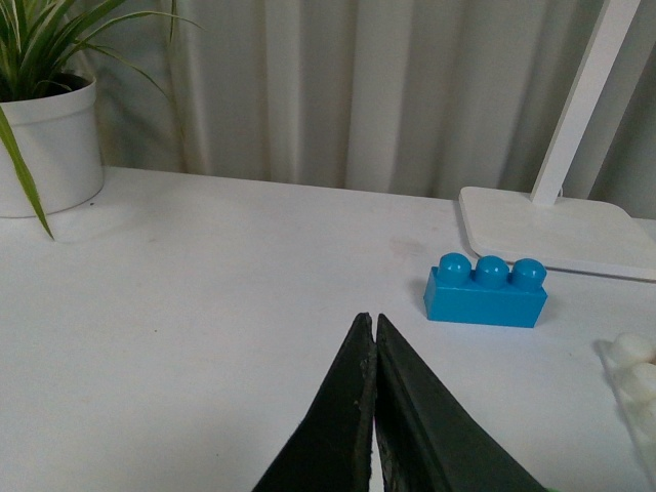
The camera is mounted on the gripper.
Let me know the depth of the potted plant near <47, 132>.
A. 21.9 centimetres
B. 86.5 centimetres
C. 43.6 centimetres
D. 11.0 centimetres
C. 43.6 centimetres
Estimate the camera's range to the point at <172, 235>.
A. 47.2 centimetres
B. 91.5 centimetres
A. 47.2 centimetres
How far from the camera would you say the point at <539, 59> is?
A. 116.1 centimetres
B. 52.9 centimetres
C. 24.1 centimetres
B. 52.9 centimetres
From the point at <370, 354>, how far is the point at <172, 235>?
A. 43.5 centimetres
B. 61.1 centimetres
A. 43.5 centimetres
Has the point at <267, 298> got more than 70 centimetres of space between it and the camera?
A. No
B. Yes
A. No
What distance separates the point at <481, 91> from the camera?
A. 114.2 centimetres
B. 27.3 centimetres
C. 55.9 centimetres
C. 55.9 centimetres
